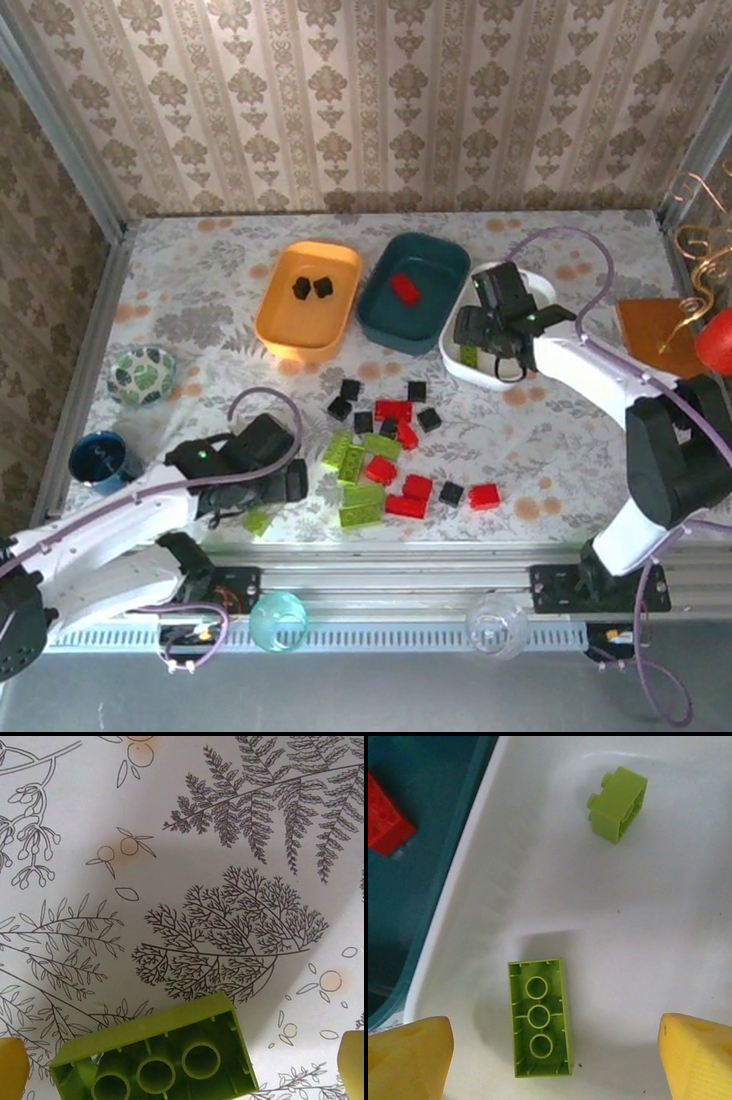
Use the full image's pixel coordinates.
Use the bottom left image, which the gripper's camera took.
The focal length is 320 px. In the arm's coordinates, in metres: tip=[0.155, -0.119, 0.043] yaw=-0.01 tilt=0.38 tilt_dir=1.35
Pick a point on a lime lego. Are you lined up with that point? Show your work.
Lime lego: at (157, 1070)
Spot straight below the gripper: (178, 1030)
Offset right in the image ≈ -0.008 m
Offset up in the image ≈ -0.016 m
Image right, in the arm's axes = (cos(yaw), sin(yaw)) = (cos(-0.01), sin(-0.01)) = (1.000, -0.010)
Image up, in the arm's axes = (-sin(yaw), cos(yaw)) = (0.010, 1.000)
Move = offset right * image right + offset up * image up = -0.008 * (1.000, -0.010) + (-0.016) * (0.010, 1.000) = (-0.008, -0.016) m
New position = tip + move = (0.155, -0.119) + (-0.008, -0.016) = (0.147, -0.135) m
Distance to move = sqrt((-0.008)^2 + (-0.016)^2) = 0.018 m
Lined up (within 0.02 m)? 0.018 < 0.02, so yes
